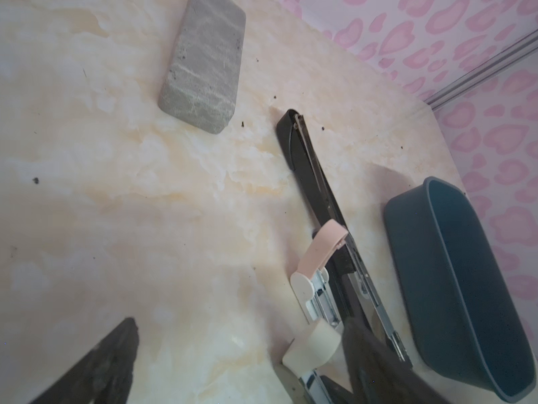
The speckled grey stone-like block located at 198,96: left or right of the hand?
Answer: Left
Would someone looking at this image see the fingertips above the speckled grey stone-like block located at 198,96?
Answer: No
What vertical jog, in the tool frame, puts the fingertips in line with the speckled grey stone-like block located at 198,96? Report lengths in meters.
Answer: 0.076 m up
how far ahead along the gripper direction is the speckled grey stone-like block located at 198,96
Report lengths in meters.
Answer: 0.152 m
